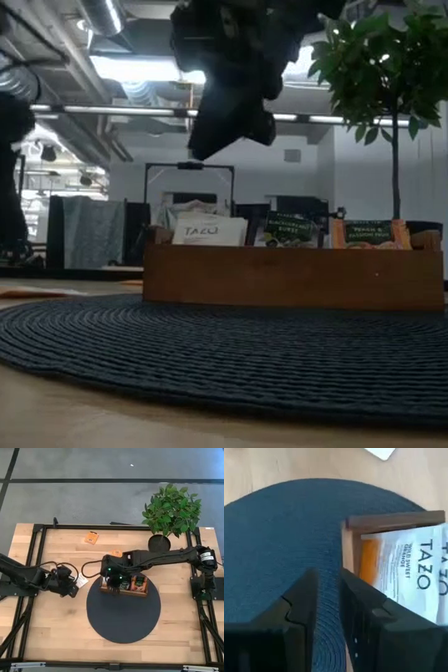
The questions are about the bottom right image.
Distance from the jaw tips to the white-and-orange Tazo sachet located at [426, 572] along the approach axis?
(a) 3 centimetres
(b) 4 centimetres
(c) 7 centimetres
(b)
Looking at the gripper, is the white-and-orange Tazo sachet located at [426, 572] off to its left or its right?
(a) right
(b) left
(a)
